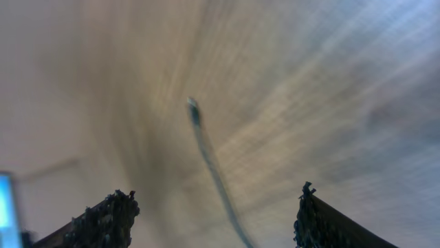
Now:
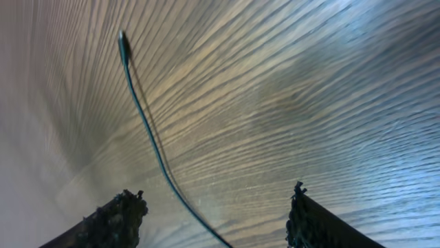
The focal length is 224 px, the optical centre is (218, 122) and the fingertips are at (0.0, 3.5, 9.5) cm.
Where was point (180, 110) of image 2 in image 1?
[247, 164]
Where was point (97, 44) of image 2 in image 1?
[167, 108]
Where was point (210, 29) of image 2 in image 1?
[271, 95]
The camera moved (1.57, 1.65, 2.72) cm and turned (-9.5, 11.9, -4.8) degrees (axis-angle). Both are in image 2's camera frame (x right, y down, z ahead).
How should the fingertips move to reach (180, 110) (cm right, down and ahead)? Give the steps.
Match in image 1: (247, 164)
Lens distortion: small
With the camera's turn undone = (247, 164) rotated by (9.5, -11.9, 4.8) degrees = (198, 126)
Shift in x = 198 - 180 = 18 px
Pixels from centre = 198 - 218 = -20 px
Depth = (focal length · move right - pixels from centre · move ahead) / shift = (224 · 1.57 - (-20) · 2.72) / 18 = (351.68 - (-54.4)) / 18 = 406.08 / 18 = 22.6 cm
Right of the camera = (x - centre x) · depth / focal length = (180 - 218) · 22.6 / 224 = -3.8 cm
Down from the camera = (y - centre y) · depth / focal length = (110 - 122) · 22.6 / 224 = -1.2 cm
From the fingertips = (right, down, depth) - fingertips = (-3.8, -1.2, 22.6) - (0.0, 3.5, 9.5) = (-3.8, -4.7, 13.1) cm
Between the fingers? no
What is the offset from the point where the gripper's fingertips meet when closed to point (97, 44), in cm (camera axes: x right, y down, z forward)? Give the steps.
Match in image 1: (167, 108)
Lens distortion: small, but there's too little parallax to triangulate reliably
Estimated depth ≈ 26.1 cm
Right of the camera = (x - centre x) · depth / focal length = (97 - 218) · 26.1 / 224 = -14.1 cm
Down from the camera = (y - centre y) · depth / focal length = (44 - 122) · 26.1 / 224 = -9.1 cm
From the fingertips = (right, down, depth) - fingertips = (-14.1, -9.1, 26.1) - (0.0, 3.5, 9.5) = (-14.1, -12.6, 16.6) cm
Between the fingers? no
